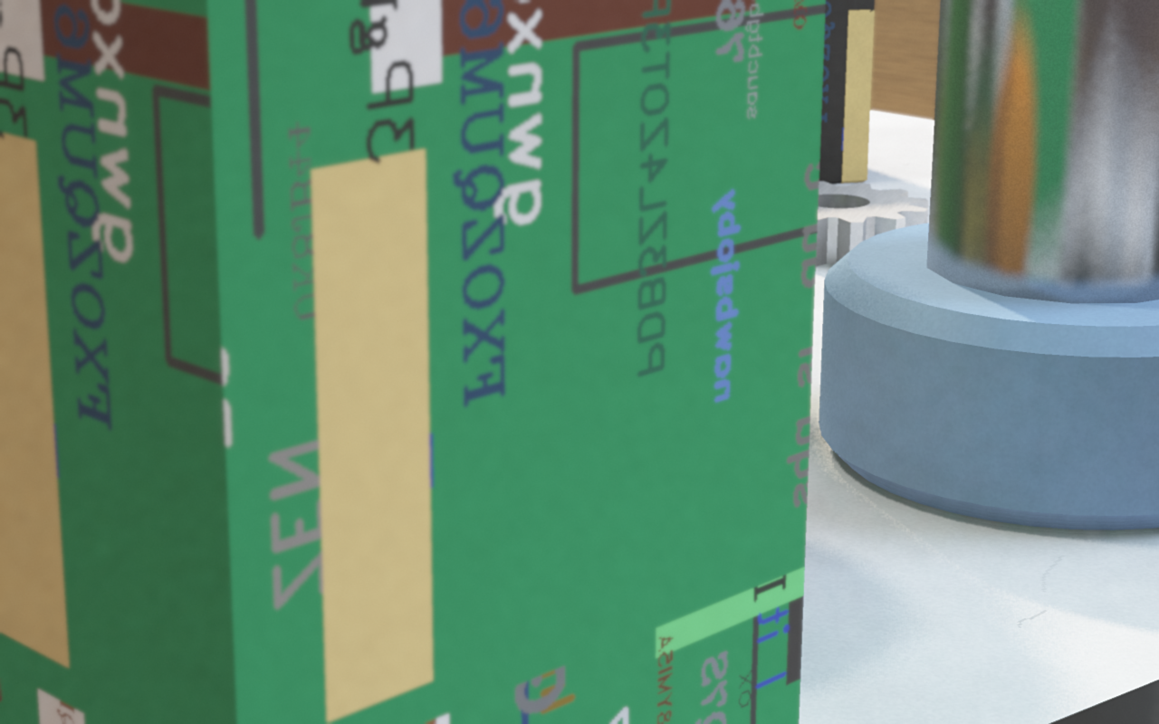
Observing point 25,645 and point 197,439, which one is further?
point 25,645

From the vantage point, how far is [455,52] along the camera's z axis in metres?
0.156

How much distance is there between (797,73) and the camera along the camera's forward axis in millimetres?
183

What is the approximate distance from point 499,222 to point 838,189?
1.373ft

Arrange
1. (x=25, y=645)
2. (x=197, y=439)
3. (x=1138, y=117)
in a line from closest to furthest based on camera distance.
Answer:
(x=197, y=439) → (x=25, y=645) → (x=1138, y=117)

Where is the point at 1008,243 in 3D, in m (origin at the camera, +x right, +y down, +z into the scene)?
(0.072, -0.020, 0.383)

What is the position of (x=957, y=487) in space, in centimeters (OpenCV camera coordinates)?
(6.3, 2.1, 37.9)

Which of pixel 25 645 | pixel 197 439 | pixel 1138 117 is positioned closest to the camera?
pixel 197 439

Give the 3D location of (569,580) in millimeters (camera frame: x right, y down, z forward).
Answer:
(-1, 17, 176)

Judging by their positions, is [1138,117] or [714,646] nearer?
[714,646]

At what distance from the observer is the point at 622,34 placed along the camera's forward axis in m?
0.167

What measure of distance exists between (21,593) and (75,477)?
14 mm

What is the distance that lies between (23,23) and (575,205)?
1.62 inches

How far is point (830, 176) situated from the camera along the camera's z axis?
2.072 feet

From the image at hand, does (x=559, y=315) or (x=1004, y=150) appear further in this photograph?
(x=1004, y=150)

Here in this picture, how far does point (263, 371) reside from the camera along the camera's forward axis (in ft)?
0.491

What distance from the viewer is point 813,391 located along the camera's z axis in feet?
1.477

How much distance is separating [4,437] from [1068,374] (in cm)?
23.2

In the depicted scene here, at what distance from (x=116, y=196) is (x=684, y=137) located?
0.149ft

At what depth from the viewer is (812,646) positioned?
332 millimetres

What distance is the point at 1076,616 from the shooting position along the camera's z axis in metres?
0.343

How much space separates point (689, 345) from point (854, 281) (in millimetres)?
221

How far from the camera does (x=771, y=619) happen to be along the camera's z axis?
19.5 centimetres
